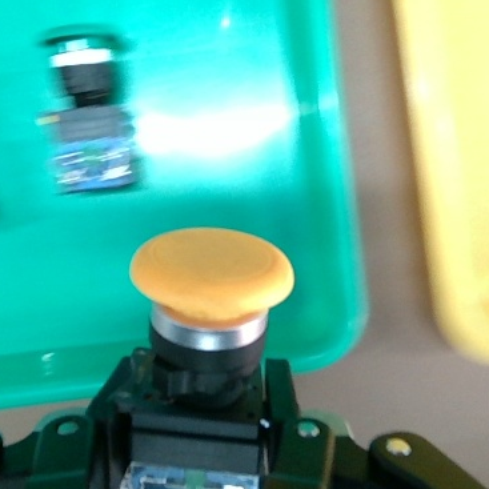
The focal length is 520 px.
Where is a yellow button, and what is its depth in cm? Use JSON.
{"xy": [215, 279], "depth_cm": 12.4}
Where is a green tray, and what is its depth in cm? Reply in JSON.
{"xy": [13, 307], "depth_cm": 27.7}
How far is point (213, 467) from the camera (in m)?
0.125
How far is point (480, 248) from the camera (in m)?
0.282
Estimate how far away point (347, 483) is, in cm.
10.6
